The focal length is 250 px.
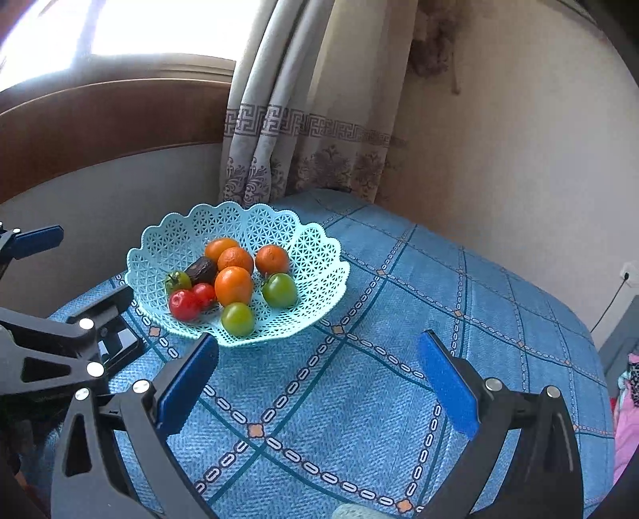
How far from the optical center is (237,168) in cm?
34.4

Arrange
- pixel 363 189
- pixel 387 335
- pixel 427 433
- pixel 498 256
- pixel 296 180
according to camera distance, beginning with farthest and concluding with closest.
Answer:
pixel 498 256 > pixel 363 189 > pixel 296 180 > pixel 387 335 > pixel 427 433

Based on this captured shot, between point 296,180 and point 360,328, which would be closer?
point 360,328

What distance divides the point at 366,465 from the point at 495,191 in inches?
45.82

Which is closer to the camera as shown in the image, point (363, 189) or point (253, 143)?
point (253, 143)

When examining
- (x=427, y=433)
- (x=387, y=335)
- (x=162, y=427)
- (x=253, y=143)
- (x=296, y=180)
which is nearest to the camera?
(x=162, y=427)

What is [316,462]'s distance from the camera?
0.132 m

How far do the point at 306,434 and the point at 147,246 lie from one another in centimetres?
23.0

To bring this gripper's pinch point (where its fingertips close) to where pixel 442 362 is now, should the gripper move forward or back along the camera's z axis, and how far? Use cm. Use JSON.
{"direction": "back", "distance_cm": 4.5}

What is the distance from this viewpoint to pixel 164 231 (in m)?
0.238

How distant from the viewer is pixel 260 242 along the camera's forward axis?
31.0cm

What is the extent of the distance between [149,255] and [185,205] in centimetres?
20.3

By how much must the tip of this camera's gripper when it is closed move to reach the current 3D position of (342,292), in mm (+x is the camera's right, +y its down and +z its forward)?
(18, -13, 68)

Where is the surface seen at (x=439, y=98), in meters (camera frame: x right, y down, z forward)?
(0.559, -0.760, 0.842)

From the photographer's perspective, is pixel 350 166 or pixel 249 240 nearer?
pixel 249 240

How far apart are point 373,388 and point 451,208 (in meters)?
1.070

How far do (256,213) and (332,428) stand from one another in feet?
0.859

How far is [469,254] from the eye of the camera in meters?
0.481

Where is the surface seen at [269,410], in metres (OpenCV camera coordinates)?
(-0.036, 0.109, 0.158)

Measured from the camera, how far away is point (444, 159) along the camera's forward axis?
3.115 feet

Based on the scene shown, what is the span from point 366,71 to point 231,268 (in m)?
0.591

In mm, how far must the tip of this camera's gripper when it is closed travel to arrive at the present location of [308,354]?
93

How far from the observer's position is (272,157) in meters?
0.400

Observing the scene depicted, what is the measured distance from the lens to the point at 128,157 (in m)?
0.252

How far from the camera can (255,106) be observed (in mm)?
296

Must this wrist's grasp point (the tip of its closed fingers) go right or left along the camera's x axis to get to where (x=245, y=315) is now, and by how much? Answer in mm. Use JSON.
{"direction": "left", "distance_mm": 62}

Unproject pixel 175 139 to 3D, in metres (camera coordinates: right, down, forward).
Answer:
(-0.225, -0.198, 0.306)
